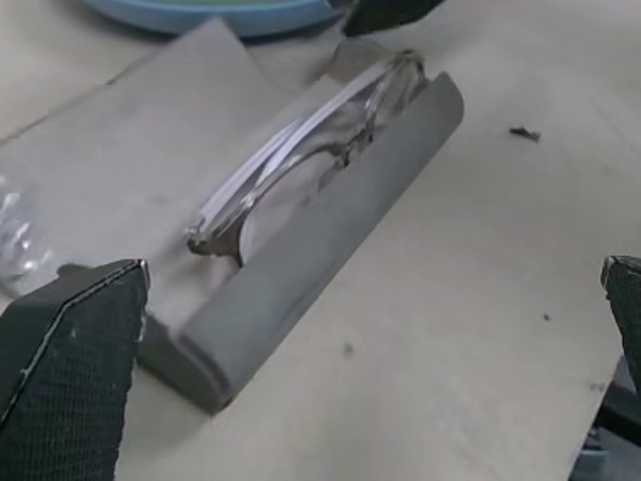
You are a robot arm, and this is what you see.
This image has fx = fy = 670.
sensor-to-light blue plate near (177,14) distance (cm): 29
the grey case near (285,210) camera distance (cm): 20
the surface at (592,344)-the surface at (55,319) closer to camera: surface at (55,319)
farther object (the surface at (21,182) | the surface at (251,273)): surface at (21,182)
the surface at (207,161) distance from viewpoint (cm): 24
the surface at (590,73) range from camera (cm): 31
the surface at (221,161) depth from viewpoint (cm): 24
